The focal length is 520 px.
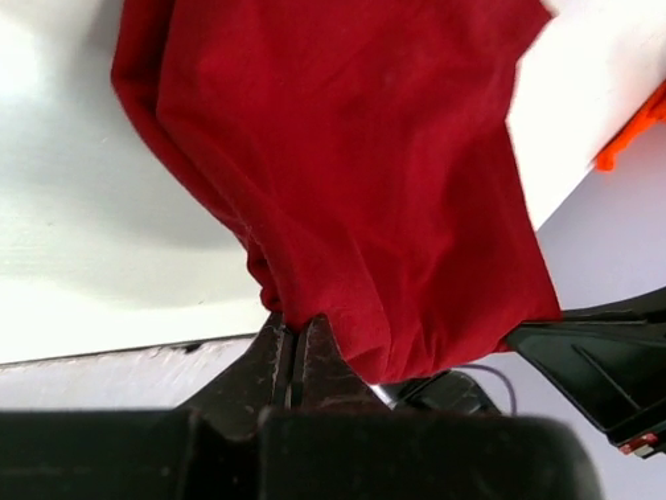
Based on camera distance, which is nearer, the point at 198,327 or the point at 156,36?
the point at 156,36

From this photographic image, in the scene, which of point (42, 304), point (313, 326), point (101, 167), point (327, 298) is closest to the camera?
point (313, 326)

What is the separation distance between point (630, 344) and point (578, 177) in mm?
475

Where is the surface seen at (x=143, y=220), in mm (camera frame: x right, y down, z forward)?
(-90, -14, 245)

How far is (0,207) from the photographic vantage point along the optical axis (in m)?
0.193

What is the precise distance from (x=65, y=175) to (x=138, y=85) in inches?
2.05

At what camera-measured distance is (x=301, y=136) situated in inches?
9.01

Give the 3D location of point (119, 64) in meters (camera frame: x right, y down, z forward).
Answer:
(-0.073, -0.063, 0.176)

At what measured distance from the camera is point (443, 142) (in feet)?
0.928

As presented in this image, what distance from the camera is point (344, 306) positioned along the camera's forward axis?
0.170 m

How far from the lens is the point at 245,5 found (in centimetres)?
17.9

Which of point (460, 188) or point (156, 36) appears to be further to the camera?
point (460, 188)

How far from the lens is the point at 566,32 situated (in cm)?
39.0

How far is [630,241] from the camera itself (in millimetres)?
728

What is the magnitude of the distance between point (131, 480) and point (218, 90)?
166 mm

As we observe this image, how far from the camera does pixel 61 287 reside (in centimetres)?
24.0

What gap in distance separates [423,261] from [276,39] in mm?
130

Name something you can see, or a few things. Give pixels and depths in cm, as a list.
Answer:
- tabletop (28, 207): 20.1 cm
- dark red t-shirt (344, 140): 24.8 cm
